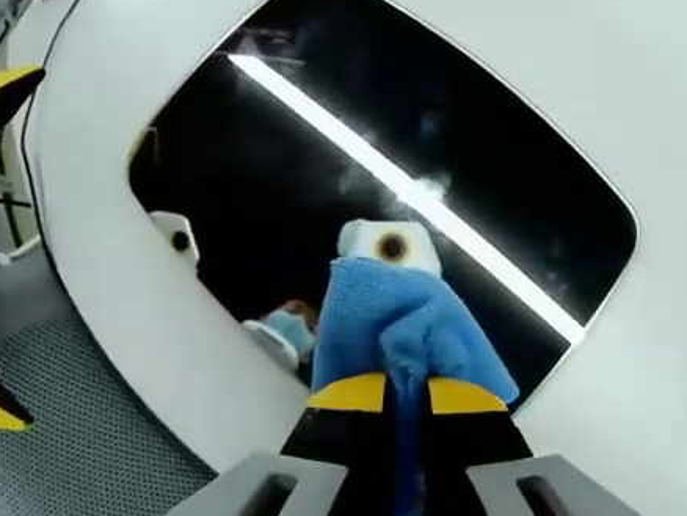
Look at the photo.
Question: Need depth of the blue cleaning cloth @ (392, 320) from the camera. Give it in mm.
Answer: 113 millimetres

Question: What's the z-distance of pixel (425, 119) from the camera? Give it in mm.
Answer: 127 millimetres

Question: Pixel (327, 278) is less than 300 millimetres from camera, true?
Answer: yes

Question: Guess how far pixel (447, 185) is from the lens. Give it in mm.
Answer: 127 millimetres

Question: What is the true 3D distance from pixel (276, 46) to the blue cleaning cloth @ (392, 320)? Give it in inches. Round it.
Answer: 5 inches

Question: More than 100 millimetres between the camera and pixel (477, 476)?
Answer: no

